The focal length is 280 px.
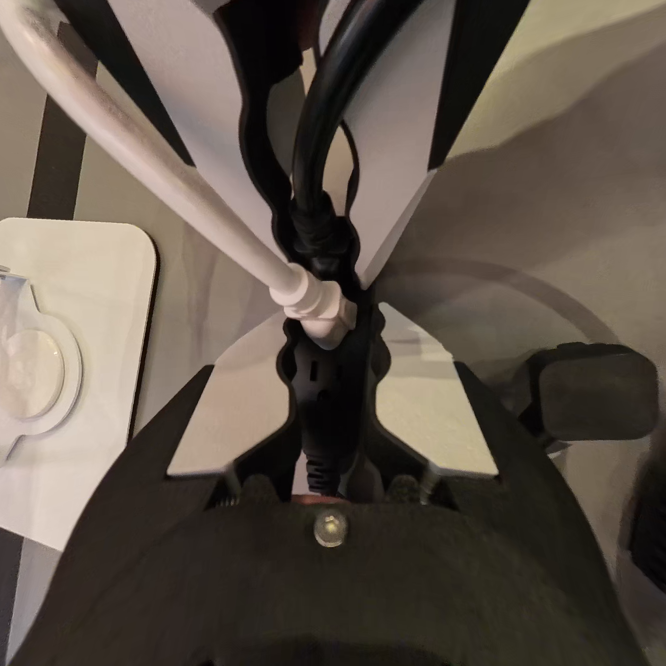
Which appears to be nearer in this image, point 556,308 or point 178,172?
point 178,172

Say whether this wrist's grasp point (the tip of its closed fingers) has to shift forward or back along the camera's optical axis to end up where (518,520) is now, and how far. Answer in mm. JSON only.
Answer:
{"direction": "back", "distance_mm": 89}

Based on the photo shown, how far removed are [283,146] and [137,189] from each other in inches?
6.30

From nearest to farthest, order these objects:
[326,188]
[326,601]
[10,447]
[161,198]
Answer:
[326,601]
[161,198]
[326,188]
[10,447]

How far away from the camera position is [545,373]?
10.3 cm

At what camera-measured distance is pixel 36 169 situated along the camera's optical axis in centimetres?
22.1

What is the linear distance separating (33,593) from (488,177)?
0.402 m

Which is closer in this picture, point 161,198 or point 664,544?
point 161,198

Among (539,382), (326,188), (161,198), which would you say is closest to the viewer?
(161,198)

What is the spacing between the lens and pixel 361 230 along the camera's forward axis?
0.306 feet

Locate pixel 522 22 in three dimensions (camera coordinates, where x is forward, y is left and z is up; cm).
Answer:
(15.3, -10.3, 16.9)

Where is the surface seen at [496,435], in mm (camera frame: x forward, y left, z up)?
(69, -40, -25)

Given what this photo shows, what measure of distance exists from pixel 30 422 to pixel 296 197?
0.835 feet

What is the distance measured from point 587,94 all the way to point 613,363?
14.6 cm

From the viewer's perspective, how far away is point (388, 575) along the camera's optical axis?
0.043 meters

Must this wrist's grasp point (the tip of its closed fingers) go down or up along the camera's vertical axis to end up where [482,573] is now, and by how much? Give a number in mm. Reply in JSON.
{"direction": "down", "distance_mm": 48}

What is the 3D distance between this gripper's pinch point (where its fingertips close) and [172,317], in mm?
117

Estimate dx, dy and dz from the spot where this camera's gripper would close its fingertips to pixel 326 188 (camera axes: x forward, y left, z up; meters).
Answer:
(0.029, 0.004, 0.078)

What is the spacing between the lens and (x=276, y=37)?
75mm

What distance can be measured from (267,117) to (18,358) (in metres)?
0.247

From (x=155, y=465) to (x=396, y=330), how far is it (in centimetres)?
8.4

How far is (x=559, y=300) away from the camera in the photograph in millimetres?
141

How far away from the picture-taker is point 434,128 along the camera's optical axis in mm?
65

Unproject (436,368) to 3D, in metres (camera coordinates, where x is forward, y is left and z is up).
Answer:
(0.089, -0.033, -0.011)

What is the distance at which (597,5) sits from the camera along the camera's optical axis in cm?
14.5

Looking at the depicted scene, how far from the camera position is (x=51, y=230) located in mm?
210

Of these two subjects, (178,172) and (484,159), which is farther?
(484,159)
